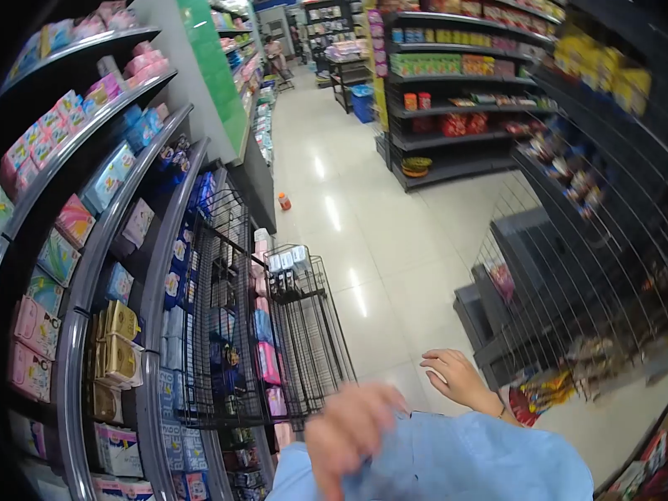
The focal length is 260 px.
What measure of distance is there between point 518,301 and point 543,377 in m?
0.411

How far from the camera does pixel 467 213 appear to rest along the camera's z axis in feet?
6.428

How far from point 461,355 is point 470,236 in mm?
1755

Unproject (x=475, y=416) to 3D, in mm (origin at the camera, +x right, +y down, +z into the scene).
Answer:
(230, 276, 312)

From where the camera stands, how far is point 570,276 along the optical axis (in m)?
0.459

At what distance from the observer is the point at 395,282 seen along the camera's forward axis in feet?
5.543

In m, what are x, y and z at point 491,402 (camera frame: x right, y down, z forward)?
(0.257, 0.254, 0.311)

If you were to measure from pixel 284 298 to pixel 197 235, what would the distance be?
0.511 meters

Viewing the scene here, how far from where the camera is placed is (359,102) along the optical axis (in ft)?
9.748

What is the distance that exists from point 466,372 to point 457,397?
0.048m

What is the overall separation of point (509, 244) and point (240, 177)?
1.663m

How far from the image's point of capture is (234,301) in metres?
1.174

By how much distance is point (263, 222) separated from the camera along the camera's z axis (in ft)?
6.666

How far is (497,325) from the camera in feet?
3.037

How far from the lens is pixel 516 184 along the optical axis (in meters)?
0.635

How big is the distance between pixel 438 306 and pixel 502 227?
0.800 m

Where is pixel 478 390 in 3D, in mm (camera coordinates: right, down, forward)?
(237, 234, 330)

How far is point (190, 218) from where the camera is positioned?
1.050 m
